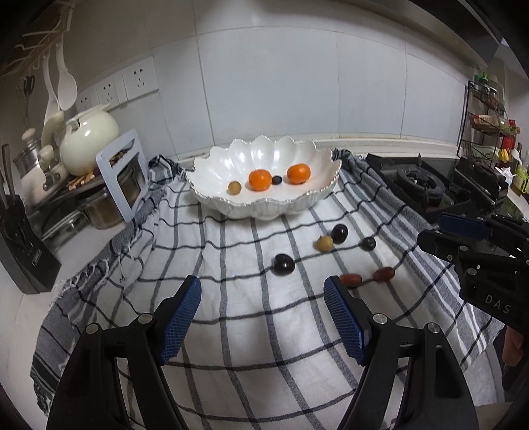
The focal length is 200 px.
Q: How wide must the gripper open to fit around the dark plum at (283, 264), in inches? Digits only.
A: 1.1
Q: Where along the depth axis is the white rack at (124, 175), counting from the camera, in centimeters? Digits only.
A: 35.8
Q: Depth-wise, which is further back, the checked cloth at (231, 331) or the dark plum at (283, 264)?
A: dark plum
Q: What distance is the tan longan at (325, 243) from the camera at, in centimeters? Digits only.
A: 26.6
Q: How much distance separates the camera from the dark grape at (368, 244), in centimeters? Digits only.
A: 26.3
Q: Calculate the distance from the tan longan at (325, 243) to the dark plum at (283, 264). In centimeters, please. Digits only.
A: 6.7
